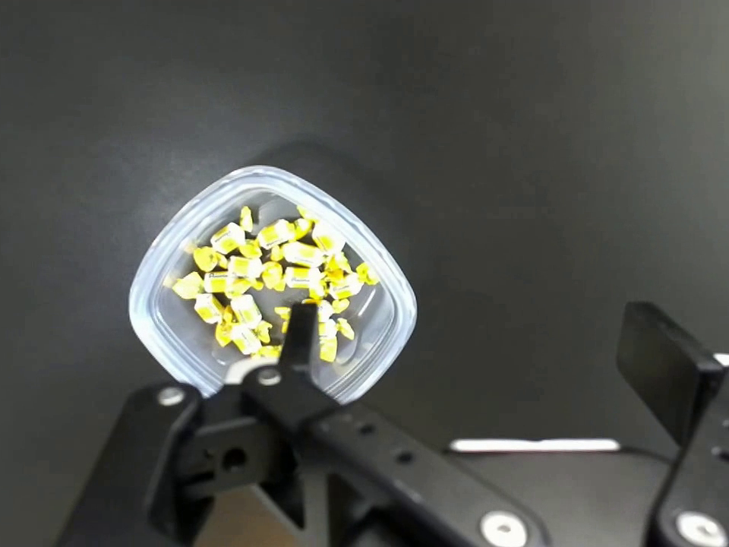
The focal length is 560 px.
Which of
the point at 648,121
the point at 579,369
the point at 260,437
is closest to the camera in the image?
the point at 260,437

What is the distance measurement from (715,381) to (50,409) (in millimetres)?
529

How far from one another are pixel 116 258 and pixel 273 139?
163 mm

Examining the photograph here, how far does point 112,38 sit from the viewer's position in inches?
15.79

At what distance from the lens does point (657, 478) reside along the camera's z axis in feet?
0.29

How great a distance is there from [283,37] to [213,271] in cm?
18.1

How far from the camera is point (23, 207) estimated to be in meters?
0.44

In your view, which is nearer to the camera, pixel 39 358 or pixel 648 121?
pixel 648 121

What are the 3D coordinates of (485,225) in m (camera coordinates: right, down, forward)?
(0.094, -0.038, 0.433)

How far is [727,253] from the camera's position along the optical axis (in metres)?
0.43

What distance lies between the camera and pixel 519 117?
1.332ft

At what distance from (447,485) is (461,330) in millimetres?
392

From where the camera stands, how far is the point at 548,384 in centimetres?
47.3

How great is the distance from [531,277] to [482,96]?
146 millimetres

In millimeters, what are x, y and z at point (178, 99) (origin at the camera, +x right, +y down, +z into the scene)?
(-137, -128, 412)

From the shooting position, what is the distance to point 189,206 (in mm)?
387

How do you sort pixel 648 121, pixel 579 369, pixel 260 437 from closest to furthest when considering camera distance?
pixel 260 437
pixel 648 121
pixel 579 369

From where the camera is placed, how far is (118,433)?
9.8 centimetres

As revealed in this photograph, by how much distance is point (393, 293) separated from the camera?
0.43 m

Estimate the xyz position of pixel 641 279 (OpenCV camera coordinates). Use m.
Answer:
(0.219, 0.005, 0.440)

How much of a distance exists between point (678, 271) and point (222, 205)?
0.35 metres

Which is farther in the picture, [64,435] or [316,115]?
[64,435]

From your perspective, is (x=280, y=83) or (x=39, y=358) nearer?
(x=280, y=83)
